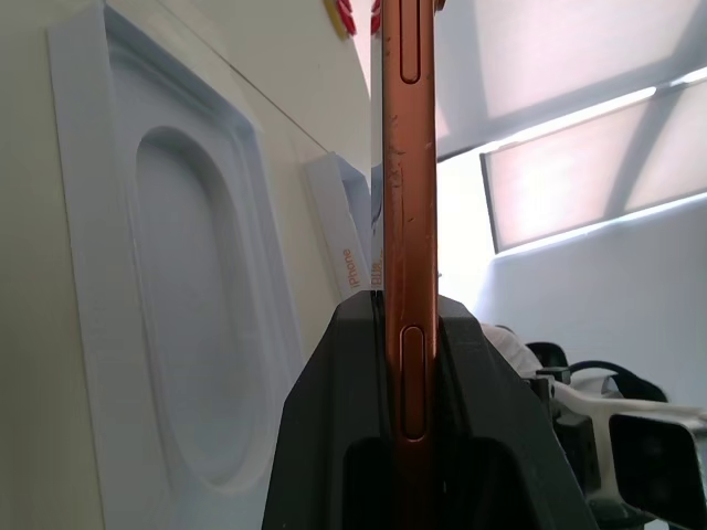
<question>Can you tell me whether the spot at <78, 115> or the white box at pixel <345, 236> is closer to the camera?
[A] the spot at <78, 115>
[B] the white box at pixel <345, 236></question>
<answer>A</answer>
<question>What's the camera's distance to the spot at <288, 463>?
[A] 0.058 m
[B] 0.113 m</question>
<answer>A</answer>
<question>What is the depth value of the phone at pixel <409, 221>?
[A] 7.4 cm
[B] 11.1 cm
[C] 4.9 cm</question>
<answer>A</answer>
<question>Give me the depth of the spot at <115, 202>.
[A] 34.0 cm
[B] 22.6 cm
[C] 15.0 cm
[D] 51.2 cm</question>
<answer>C</answer>
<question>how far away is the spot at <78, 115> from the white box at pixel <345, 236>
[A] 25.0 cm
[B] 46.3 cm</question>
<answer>A</answer>
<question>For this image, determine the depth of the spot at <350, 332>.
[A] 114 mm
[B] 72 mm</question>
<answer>B</answer>
